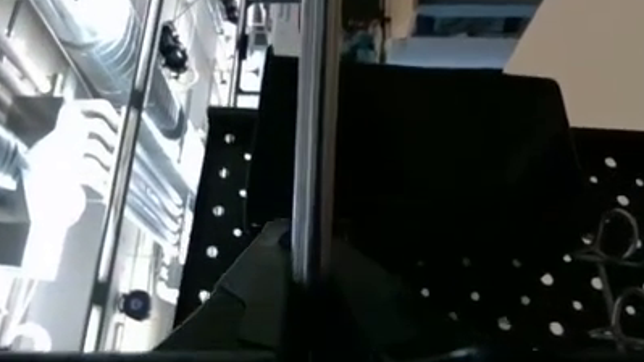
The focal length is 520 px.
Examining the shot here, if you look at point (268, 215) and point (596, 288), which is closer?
point (268, 215)

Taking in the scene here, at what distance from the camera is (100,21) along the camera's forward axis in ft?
10.525

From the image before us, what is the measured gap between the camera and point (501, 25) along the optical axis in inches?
105.86

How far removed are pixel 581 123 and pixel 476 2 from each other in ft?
6.753

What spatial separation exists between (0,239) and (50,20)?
145.4 centimetres

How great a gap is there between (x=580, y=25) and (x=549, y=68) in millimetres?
129

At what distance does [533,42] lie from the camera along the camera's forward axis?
107.8cm

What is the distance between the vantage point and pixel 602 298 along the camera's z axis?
11.17 inches

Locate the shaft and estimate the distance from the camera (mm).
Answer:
(312, 101), 81 mm

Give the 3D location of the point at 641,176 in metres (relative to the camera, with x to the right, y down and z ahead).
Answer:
(0.175, -0.003, 0.314)

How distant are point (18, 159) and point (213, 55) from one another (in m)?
2.526

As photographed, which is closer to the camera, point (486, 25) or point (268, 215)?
point (268, 215)

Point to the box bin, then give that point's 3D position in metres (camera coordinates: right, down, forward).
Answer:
(443, 183), at (0.048, 0.001, 0.222)

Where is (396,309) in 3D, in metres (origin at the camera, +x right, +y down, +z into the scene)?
(0.009, 0.017, 0.071)

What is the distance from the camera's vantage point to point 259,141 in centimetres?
21.8

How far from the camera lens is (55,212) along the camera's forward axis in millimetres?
2616

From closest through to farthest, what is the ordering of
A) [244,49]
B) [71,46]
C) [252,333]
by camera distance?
[252,333] → [71,46] → [244,49]

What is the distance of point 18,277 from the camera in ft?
7.872

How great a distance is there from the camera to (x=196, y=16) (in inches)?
174.00
